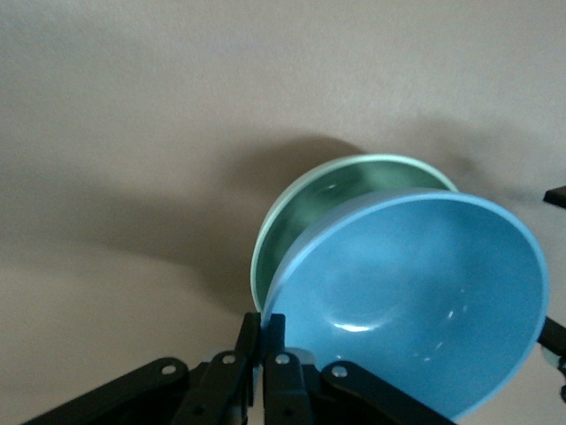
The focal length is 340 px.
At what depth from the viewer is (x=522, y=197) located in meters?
0.263

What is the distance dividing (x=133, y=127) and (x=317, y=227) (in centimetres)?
12.7

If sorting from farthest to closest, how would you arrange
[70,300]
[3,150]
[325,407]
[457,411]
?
[70,300] → [3,150] → [457,411] → [325,407]

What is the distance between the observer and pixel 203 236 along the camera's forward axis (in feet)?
0.750

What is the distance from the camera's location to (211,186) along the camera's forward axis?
217 mm

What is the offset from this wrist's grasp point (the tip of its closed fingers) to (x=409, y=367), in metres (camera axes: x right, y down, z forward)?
(0.079, 0.023, 0.027)

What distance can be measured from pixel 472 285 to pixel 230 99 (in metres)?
0.170

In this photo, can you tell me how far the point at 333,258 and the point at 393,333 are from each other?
60 mm

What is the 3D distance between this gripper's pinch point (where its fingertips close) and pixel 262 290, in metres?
0.045

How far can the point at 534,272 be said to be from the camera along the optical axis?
6.00 inches

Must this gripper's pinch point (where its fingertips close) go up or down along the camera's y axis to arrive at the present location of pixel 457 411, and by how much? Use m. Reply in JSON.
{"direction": "down", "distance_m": 0.033}

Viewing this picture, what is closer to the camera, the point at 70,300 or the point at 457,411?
the point at 457,411

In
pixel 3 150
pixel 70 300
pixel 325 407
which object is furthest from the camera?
pixel 70 300

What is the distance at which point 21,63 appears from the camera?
0.579ft

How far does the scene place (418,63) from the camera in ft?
0.696

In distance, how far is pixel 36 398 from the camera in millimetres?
251

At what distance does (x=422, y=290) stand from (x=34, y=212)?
23.4 cm

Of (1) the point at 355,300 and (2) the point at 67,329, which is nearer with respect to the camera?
(1) the point at 355,300

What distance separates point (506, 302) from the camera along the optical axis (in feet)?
0.553

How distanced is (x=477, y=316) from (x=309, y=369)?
0.111m

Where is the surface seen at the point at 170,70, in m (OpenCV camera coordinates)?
(-0.064, -0.081, 0.189)

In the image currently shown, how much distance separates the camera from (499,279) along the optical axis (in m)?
0.169

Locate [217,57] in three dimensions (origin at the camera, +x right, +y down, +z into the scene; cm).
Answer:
(-3.8, -8.9, 19.1)

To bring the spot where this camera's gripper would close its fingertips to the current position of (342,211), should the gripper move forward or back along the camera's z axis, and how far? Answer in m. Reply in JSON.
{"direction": "back", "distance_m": 0.025}

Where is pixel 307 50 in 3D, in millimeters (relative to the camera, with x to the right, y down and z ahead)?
(13, -96, 198)

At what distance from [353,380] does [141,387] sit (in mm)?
64

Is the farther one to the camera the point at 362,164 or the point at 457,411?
the point at 362,164
